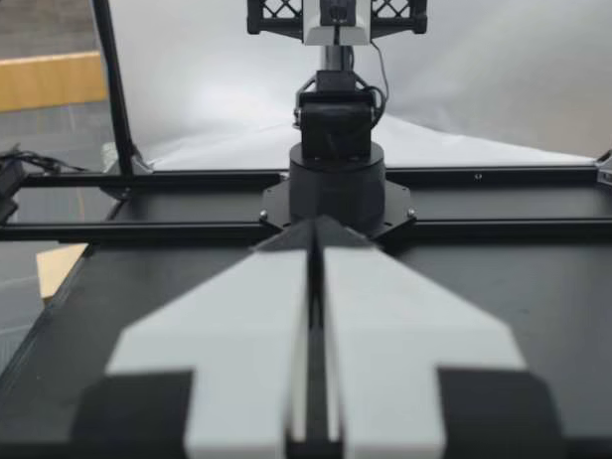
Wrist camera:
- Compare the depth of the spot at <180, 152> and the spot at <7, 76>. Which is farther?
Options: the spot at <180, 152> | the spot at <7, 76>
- the spot at <7, 76>
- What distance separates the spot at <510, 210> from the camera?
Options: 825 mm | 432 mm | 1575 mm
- 825 mm
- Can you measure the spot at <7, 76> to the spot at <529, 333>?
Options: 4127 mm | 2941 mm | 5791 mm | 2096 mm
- 2941 mm
